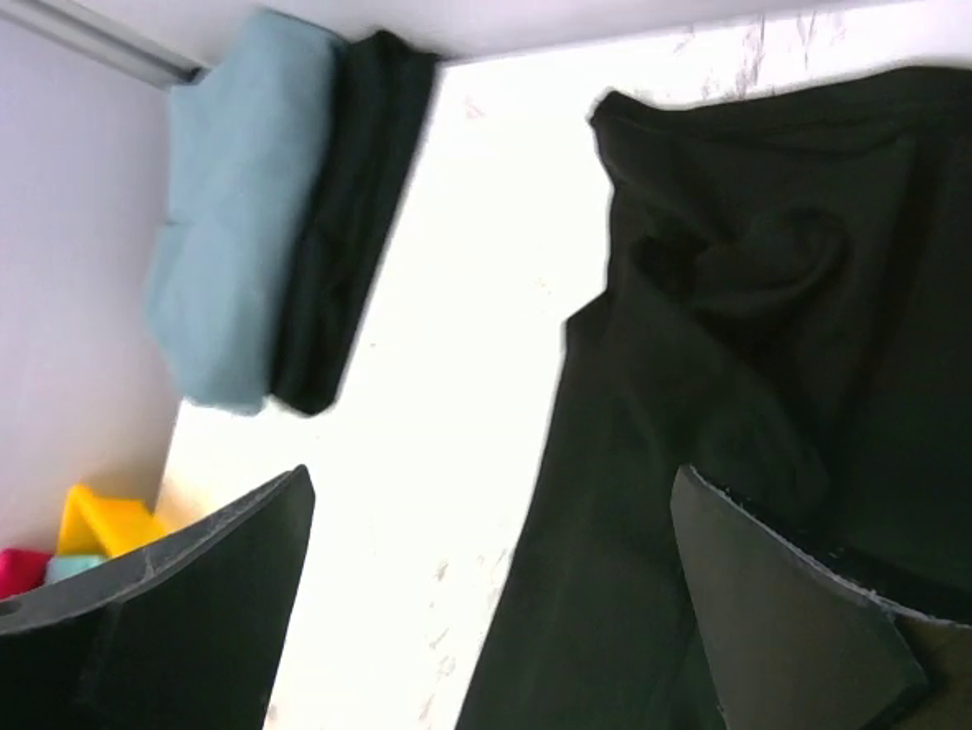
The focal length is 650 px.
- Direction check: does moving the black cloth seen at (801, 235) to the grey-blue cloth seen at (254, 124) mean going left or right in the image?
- Left.
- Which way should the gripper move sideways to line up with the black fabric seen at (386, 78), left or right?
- Left.
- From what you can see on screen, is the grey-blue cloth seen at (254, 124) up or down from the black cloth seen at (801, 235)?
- Up.
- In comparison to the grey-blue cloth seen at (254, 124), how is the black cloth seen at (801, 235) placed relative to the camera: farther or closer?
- Closer.
